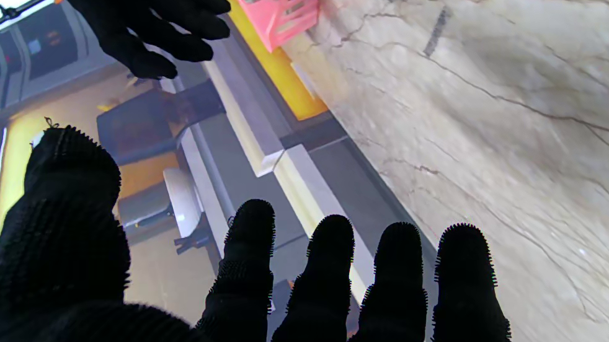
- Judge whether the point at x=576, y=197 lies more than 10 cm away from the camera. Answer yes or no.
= Yes.
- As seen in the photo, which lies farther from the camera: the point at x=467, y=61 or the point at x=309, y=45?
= point at x=309, y=45
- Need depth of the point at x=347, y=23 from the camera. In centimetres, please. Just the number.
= 38.4
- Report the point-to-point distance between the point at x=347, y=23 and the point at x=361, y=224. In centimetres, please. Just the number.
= 28.7
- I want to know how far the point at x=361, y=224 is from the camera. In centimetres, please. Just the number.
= 52.4
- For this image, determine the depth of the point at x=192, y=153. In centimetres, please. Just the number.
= 62.7
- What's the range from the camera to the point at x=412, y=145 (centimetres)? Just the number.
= 39.2
